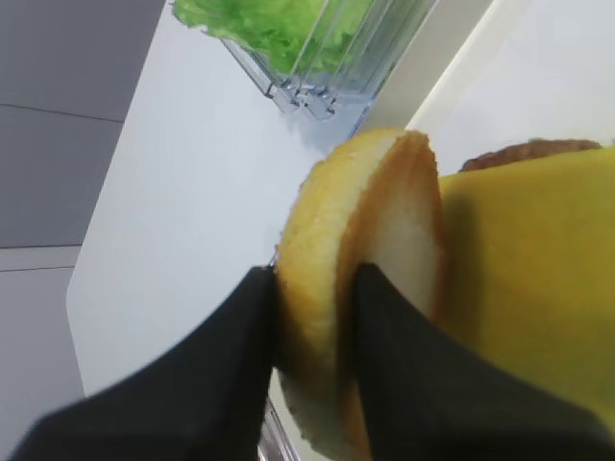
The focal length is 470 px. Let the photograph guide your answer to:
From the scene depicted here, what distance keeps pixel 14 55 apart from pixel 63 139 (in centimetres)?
16.1

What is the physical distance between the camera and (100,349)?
0.610 meters

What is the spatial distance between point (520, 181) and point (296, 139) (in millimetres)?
189

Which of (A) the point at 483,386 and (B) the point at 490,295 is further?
(B) the point at 490,295

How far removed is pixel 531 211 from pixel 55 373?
0.804m

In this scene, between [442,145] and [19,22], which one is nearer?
[442,145]

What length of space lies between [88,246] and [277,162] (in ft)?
1.427

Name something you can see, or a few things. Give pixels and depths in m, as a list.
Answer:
- yellow square cheese (528,279): 0.152 m

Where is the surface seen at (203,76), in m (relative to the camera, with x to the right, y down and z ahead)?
(-0.095, -0.119, 0.425)

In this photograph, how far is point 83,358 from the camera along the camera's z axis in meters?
0.663

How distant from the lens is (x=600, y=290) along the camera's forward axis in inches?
5.35

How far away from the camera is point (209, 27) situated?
0.226 metres

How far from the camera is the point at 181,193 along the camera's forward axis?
1.480 feet

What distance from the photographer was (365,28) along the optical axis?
0.722 feet

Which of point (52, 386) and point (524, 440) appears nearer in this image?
point (524, 440)

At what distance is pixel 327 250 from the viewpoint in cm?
10.6

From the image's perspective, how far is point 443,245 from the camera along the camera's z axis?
16.5cm

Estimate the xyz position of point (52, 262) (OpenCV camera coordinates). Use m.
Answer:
(-0.500, 0.105, 0.925)
